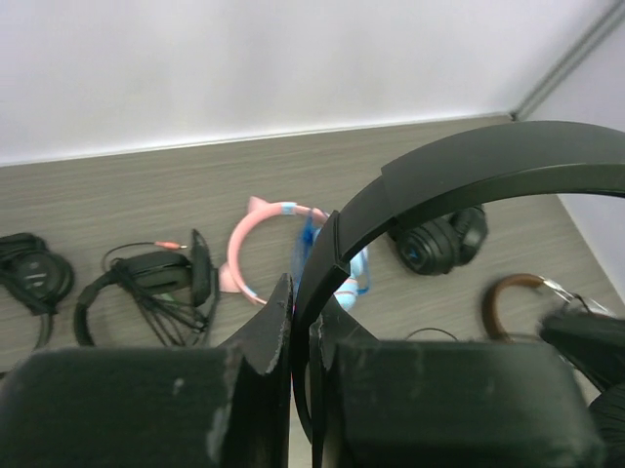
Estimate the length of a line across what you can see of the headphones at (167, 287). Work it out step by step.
True size ≈ 16.1 cm
Endpoints: (86, 287), (218, 287)
Size in the image = 218 - 86 = 132 px
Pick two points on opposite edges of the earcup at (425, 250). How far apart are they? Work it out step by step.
True size ≈ 9.5 cm
Endpoints: (401, 259), (457, 240)
Size in the image = sqrt((457 - 401)^2 + (259 - 240)^2) = 59 px
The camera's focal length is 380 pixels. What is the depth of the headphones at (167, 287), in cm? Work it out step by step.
Distance from the camera = focal length * true size / size in the image = 380 * 16.1 / 132 = 46.3 cm
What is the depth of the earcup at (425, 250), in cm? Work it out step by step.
Distance from the camera = focal length * true size / size in the image = 380 * 9.5 / 59 = 61.2 cm
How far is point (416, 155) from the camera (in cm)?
8.8
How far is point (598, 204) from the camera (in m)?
0.76
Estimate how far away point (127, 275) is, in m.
0.48
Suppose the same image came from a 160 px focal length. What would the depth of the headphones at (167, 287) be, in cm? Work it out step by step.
Distance from the camera = focal length * true size / size in the image = 160 * 16.1 / 132 = 19.5 cm
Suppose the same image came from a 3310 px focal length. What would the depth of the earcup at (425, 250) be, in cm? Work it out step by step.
Distance from the camera = focal length * true size / size in the image = 3310 * 9.5 / 59 = 533.0 cm
